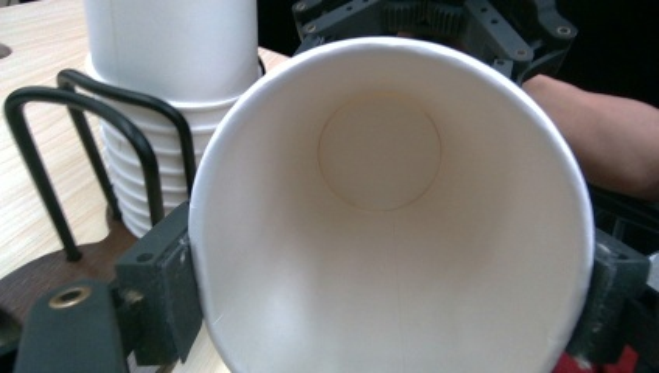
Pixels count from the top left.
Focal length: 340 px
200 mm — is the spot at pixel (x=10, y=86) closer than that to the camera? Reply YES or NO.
NO
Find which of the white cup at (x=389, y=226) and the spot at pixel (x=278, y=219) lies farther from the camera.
The white cup at (x=389, y=226)
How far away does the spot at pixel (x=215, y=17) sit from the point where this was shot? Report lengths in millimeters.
About 149 mm
